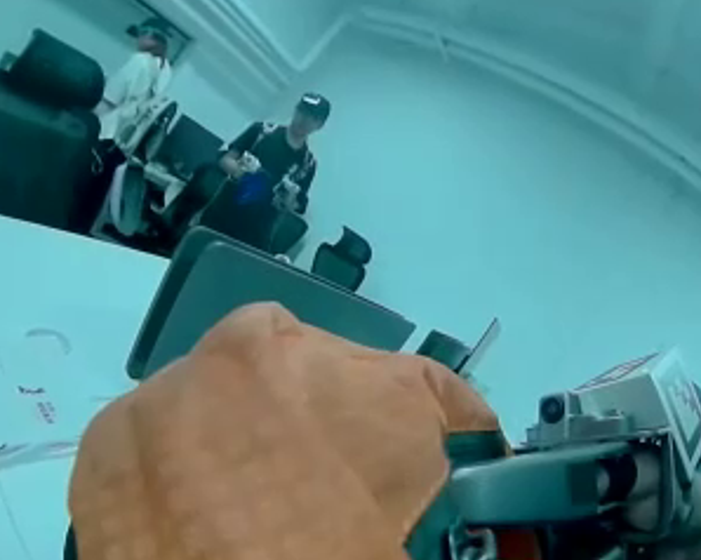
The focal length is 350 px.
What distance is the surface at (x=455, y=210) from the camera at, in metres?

I'd say 2.436 metres.

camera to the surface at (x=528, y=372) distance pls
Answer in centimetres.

The camera is 199.1 centimetres from the surface at (x=528, y=372).

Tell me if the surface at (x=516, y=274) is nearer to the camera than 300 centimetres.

Yes

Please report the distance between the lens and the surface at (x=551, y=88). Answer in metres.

2.257 metres.

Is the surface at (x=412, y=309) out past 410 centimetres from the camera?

No

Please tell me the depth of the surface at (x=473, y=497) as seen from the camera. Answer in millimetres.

108 millimetres or so.

